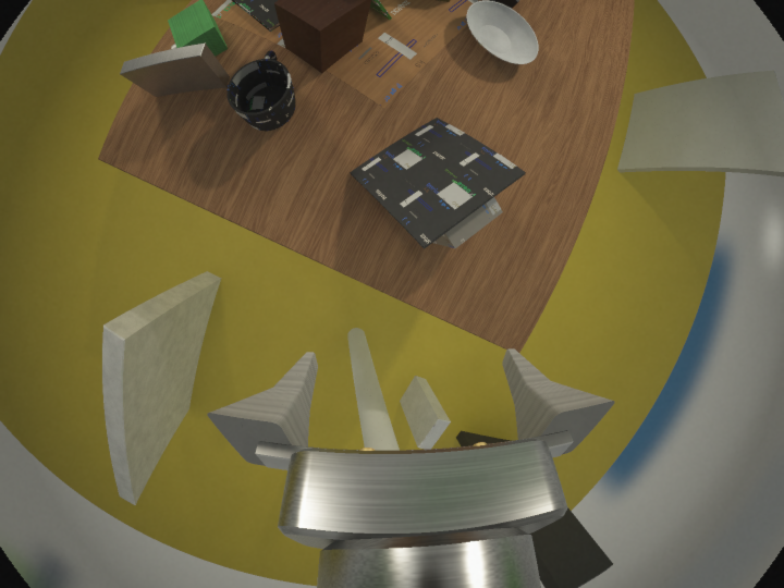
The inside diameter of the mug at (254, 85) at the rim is 78 mm.
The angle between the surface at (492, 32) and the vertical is 89 deg.
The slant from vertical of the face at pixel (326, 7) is 90 deg.
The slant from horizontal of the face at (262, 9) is 0 deg.
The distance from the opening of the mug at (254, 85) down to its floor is 77 mm.
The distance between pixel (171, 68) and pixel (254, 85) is 130 mm.
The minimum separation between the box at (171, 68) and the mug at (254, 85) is 46 mm.
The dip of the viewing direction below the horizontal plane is 72 deg.
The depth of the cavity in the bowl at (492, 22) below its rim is 34 mm.
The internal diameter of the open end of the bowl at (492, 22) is 144 mm.
